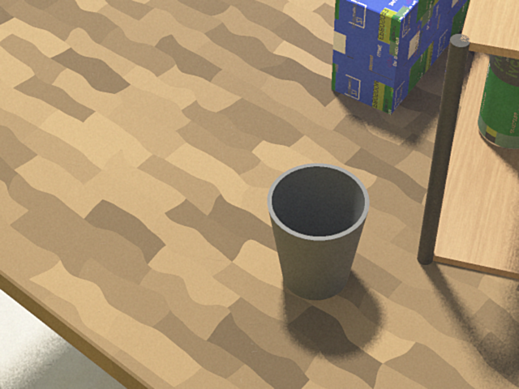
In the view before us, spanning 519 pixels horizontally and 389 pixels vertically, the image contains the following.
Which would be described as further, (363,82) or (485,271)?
(363,82)

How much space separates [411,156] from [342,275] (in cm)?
15.5

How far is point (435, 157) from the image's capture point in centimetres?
72.7

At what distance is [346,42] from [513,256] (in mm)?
222

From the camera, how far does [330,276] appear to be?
30.17 inches

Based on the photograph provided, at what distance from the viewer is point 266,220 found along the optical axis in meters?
0.843

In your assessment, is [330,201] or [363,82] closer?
[330,201]

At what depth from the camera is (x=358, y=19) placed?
2.837 ft

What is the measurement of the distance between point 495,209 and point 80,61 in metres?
0.387

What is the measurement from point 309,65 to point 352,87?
0.057 metres

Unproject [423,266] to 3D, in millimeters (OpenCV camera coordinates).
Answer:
(122, 53, 811)

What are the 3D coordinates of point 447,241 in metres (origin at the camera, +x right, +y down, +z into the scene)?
(0.141, 0.035, 0.818)

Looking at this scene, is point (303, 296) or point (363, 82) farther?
point (363, 82)

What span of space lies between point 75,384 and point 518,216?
900mm

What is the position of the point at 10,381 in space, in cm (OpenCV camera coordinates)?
(-35.8, 26.9, 156.6)

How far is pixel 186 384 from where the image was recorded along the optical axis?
0.747m

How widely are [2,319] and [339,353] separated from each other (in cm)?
98.4

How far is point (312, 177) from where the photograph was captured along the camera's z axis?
30.48 inches

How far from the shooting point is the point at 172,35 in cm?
98.9

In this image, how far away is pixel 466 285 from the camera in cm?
79.9

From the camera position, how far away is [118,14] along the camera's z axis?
101.0 centimetres
